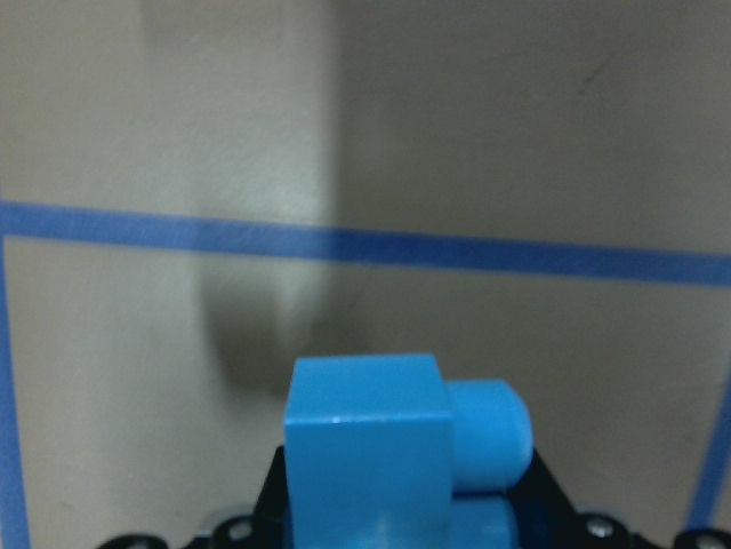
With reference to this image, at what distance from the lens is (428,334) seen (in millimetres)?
169

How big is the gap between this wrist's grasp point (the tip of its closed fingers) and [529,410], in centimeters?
4.6

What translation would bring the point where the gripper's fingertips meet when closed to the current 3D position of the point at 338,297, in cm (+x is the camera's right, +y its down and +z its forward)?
(-2.2, -5.1, 0.4)

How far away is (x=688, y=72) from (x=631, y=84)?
16 millimetres

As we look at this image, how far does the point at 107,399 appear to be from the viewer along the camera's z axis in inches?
6.73

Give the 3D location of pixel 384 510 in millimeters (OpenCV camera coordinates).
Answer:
(4, 55, 125)

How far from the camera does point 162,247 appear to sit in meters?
0.16

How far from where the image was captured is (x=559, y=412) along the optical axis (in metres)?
0.18

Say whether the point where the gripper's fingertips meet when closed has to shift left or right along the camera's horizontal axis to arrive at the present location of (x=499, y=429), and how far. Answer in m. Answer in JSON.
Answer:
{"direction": "right", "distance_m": 0.020}

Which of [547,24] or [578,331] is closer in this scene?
[547,24]

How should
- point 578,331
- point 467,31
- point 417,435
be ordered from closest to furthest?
point 417,435
point 467,31
point 578,331

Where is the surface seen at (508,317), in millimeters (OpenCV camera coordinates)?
(45, 13, 168)

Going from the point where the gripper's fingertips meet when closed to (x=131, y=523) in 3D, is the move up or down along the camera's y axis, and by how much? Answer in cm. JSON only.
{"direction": "down", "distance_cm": 2.8}

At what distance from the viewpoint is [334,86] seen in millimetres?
148

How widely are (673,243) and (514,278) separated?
5.0 cm

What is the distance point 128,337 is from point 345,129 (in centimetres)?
9.3

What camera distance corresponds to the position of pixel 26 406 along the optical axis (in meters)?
0.17

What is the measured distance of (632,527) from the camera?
0.627ft

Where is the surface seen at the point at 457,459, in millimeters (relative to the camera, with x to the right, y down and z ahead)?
(22, 45, 131)

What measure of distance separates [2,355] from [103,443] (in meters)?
0.04

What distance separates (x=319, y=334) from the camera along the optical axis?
16.7 centimetres

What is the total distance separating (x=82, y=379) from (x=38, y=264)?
0.126 ft

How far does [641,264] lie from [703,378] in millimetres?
47

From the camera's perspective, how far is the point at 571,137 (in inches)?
6.05

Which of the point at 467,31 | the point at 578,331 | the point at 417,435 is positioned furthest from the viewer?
the point at 578,331

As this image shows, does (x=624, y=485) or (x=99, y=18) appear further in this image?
(x=624, y=485)
